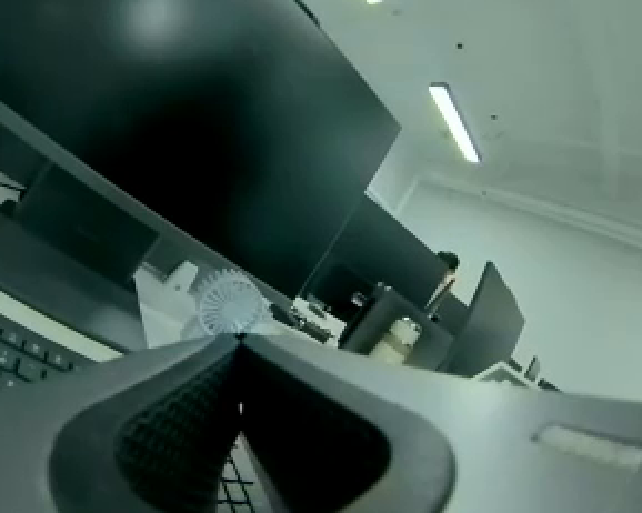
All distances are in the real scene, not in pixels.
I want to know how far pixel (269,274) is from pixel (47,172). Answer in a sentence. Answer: They're about 29.8 centimeters apart.
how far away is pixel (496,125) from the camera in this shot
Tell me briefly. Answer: Roughly 372.2 centimeters from the viewpoint.
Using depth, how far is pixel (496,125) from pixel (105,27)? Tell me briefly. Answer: Close to 438.5 centimeters.
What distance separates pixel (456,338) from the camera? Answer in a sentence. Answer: It's 82.3 centimeters away.
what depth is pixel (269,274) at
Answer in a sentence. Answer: It's about 43.2 centimeters away.
